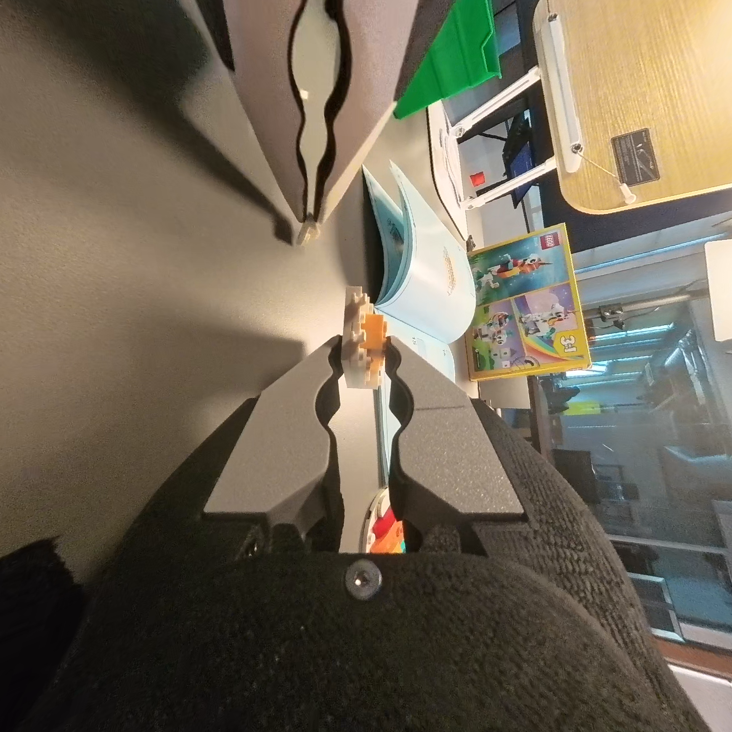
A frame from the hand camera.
Query: Range to the spot at x=583, y=248 (m)? Tell me briefly.
Result: 1.96 metres or so.
Query: Range to the spot at x=650, y=310 (m)? Tell me briefly.
Result: 4.49 metres or so.
Query: Range to the spot at x=704, y=169 (m)? Tell me briefly.
Result: 0.36 metres or so.
Query: Range to the spot at x=575, y=475 (m)? Tell me briefly.
Result: 2.70 metres or so.
Query: Range to the spot at x=710, y=665 (m)? Tell me briefly.
Result: 3.12 metres or so.
Query: Range to the spot at x=127, y=215 (m)? Tell me briefly.
Result: 0.10 metres or so.
Query: In this picture, how far from the camera is the spot at x=18, y=102 (m)? Tell me briefly.
Result: Close to 0.08 metres.
